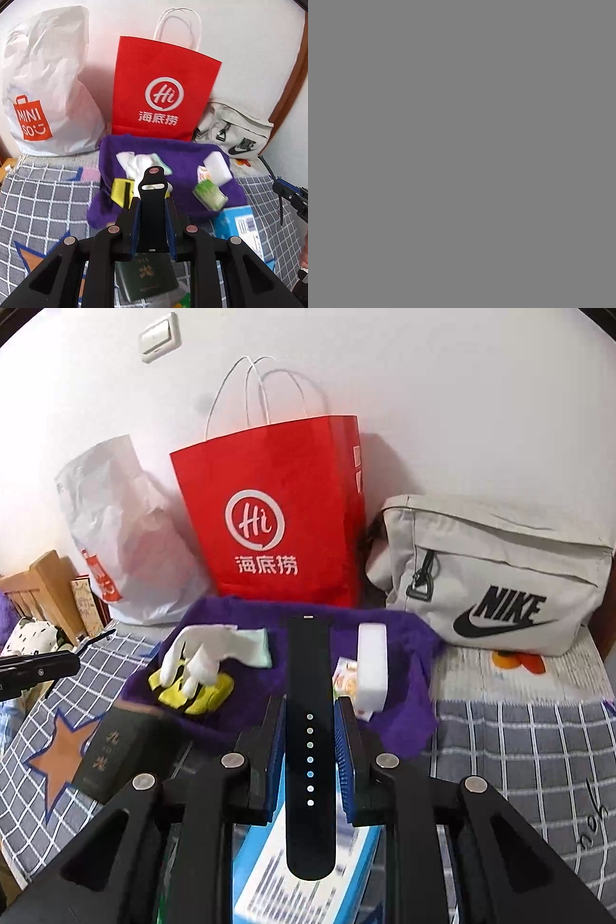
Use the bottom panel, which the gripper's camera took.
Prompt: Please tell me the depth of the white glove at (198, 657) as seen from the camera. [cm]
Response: 30.8 centimetres

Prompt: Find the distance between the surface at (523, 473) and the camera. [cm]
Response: 30.5 centimetres

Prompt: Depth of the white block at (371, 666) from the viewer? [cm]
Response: 27.1 centimetres

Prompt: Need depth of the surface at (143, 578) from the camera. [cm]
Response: 39.6 centimetres

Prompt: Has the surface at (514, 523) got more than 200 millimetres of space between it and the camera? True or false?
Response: true

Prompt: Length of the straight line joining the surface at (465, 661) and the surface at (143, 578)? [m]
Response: 0.473 metres

